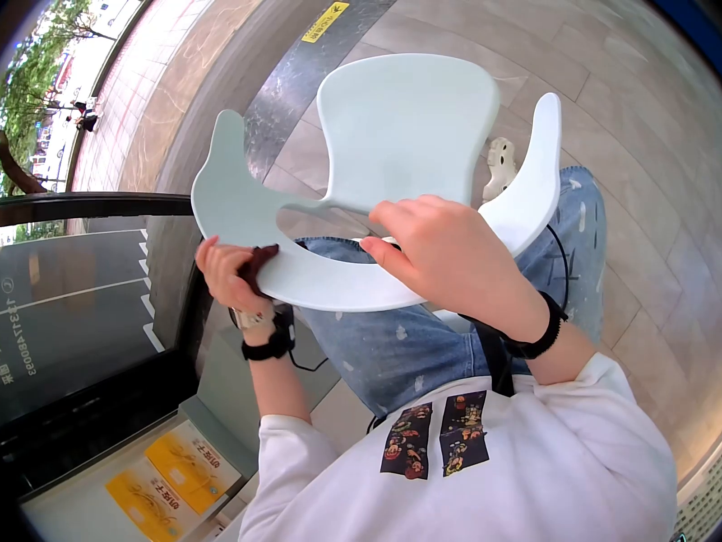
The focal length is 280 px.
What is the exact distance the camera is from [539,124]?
24.2 cm

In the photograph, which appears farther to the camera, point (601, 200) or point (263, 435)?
point (601, 200)

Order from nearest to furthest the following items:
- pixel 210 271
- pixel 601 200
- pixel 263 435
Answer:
pixel 210 271
pixel 263 435
pixel 601 200

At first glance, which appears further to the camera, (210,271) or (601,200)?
(601,200)

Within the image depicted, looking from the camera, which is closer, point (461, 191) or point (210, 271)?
point (210, 271)

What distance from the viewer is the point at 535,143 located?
0.248 metres

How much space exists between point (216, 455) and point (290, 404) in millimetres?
833

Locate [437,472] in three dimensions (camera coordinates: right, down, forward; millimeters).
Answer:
(74, 201, 215)

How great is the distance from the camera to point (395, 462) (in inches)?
8.84

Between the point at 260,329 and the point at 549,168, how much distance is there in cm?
37.5

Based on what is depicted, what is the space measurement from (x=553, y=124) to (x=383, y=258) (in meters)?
0.240

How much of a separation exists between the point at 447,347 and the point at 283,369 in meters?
0.256

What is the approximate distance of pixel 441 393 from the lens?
0.376 m

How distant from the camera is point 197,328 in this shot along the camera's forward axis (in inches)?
58.14

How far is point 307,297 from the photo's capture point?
0.253m

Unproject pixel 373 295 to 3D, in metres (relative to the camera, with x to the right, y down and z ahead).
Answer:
(0.011, 0.021, 0.246)

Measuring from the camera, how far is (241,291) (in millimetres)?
258

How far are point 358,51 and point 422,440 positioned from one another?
134.8 cm

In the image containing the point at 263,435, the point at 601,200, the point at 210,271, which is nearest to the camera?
the point at 210,271

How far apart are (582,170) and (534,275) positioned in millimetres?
275

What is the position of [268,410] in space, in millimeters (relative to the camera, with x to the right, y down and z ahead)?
(-138, 201, 352)

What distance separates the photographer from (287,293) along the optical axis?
0.851 feet

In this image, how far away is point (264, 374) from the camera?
0.344 m
